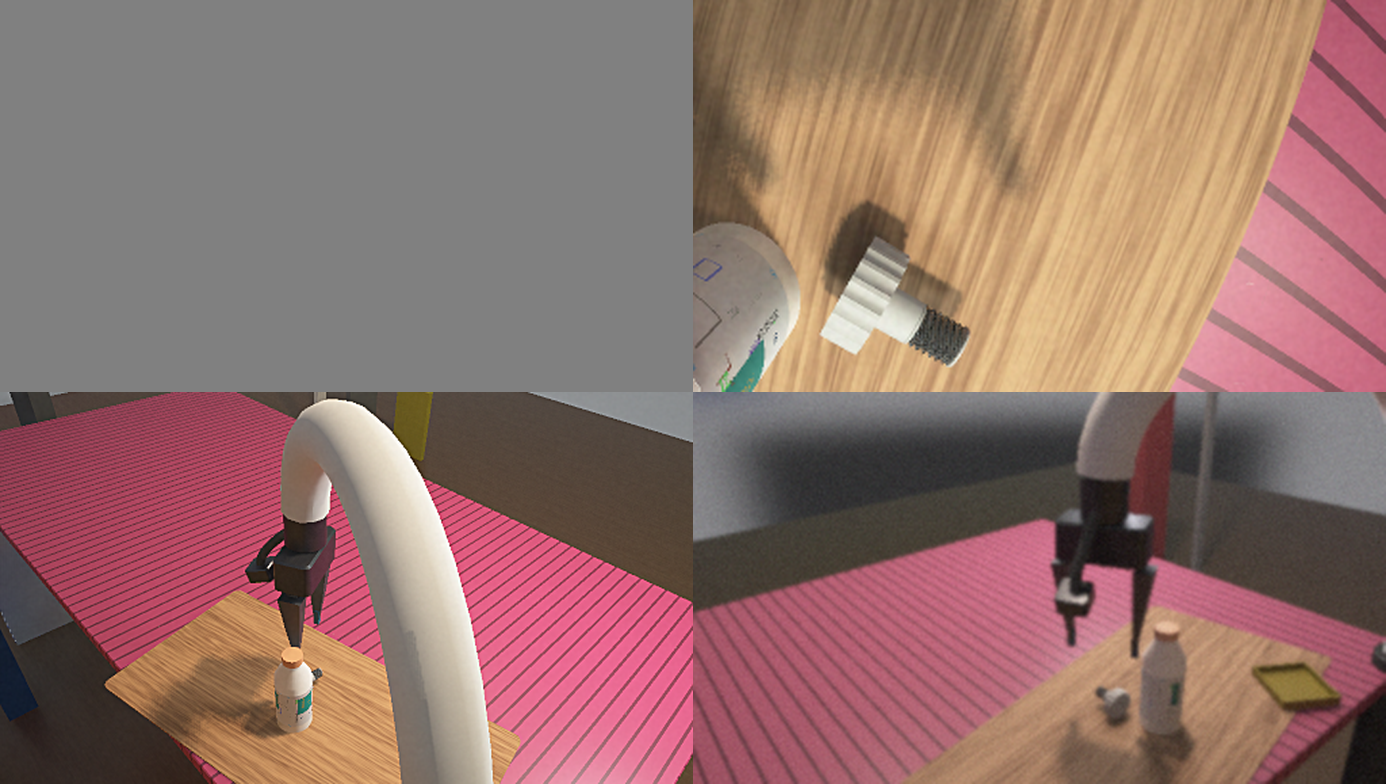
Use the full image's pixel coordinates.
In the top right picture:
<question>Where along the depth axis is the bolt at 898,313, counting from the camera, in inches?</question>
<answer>6.8</answer>
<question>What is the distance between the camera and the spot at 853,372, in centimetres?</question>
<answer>20.3</answer>
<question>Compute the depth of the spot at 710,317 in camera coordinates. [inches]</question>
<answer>5.0</answer>
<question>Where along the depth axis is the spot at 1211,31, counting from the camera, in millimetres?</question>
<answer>191</answer>
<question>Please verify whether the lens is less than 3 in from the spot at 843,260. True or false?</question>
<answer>False</answer>
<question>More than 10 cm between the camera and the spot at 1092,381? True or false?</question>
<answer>True</answer>
